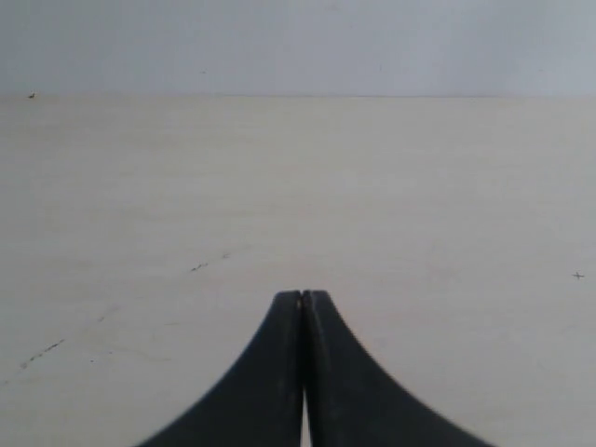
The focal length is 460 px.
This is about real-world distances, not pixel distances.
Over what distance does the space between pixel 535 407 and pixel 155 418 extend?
0.771 feet

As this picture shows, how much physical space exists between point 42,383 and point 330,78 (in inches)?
20.48

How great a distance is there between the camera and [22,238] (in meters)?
0.395

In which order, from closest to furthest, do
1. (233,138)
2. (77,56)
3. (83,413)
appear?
1. (83,413)
2. (233,138)
3. (77,56)

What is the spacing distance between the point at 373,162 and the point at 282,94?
21.2 centimetres

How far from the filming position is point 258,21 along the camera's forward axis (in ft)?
1.992

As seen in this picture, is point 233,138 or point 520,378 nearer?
point 520,378

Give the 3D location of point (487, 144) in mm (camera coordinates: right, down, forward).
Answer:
(238, -72, 575)

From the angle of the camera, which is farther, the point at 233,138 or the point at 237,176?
the point at 233,138

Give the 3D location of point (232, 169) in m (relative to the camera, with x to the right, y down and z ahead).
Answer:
(-0.070, -0.036, 0.501)

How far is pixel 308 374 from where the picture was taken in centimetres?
9.7

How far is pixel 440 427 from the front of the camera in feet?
0.202

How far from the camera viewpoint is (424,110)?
655 millimetres

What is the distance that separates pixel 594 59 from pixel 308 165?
49.8cm

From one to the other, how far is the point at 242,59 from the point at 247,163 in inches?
7.76

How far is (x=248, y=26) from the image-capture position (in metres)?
0.610

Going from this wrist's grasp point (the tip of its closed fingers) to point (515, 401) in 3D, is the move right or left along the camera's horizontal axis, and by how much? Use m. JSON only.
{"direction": "right", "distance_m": 0.137}

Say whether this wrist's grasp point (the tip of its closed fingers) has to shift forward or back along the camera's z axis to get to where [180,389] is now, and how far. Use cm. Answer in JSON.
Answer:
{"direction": "forward", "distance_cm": 17.0}

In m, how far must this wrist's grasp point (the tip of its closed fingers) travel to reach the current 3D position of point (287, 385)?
0.044

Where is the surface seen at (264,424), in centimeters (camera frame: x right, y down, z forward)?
(-0.4, 3.0, 6.3)

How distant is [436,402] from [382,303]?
8.3 cm

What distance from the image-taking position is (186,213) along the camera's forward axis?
0.433 meters

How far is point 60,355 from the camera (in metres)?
0.306

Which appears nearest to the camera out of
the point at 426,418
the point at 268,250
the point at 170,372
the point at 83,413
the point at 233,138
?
the point at 426,418

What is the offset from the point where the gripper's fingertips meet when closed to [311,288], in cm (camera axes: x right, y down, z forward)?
(1.0, 3.6, 24.4)

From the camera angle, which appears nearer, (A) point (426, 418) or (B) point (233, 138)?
(A) point (426, 418)

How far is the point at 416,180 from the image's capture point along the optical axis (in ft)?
1.643
